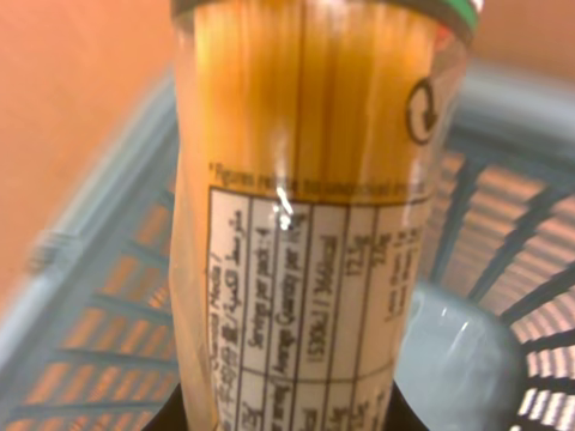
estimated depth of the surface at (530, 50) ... 418 mm
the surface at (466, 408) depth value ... 335 mm
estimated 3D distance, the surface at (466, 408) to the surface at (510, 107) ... 281 mm
